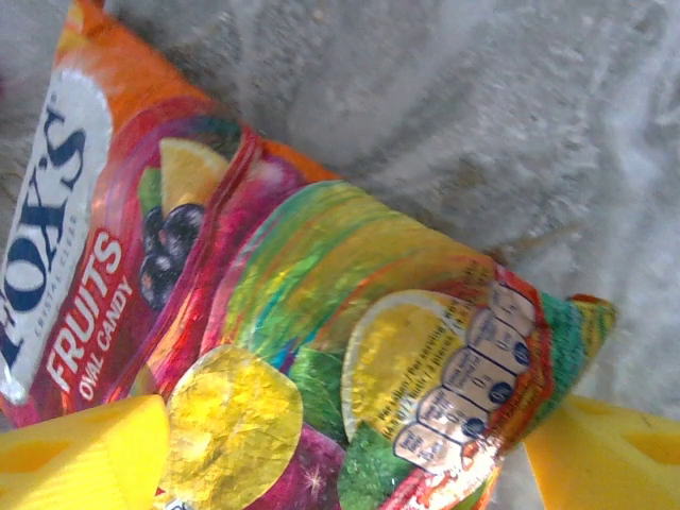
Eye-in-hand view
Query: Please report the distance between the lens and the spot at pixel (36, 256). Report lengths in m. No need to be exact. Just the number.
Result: 0.11
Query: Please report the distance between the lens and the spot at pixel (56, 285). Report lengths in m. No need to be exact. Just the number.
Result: 0.11
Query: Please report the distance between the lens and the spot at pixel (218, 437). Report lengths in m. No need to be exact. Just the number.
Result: 0.09
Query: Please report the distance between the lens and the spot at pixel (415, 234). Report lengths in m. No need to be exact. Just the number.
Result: 0.08
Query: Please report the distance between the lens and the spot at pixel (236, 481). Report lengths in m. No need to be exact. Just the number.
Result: 0.09
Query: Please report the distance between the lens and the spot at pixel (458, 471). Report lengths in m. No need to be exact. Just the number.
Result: 0.07
